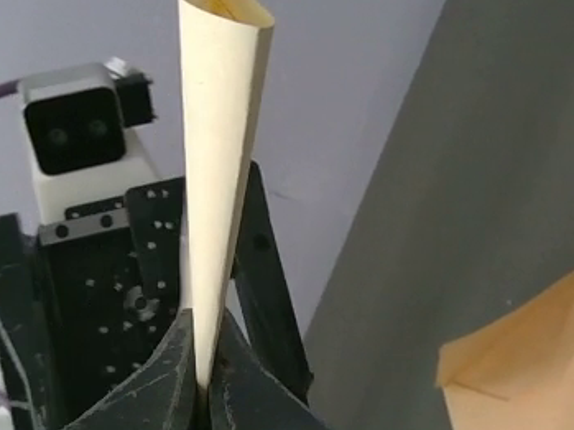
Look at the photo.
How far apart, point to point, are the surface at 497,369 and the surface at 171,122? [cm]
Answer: Looks like 49.8 cm.
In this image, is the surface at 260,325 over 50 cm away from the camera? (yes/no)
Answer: No
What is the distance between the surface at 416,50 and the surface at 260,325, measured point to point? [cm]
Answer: I get 74.0 cm.
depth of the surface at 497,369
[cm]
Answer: 50.6 cm from the camera.
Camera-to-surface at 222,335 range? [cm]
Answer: I'd estimate 11.9 cm.
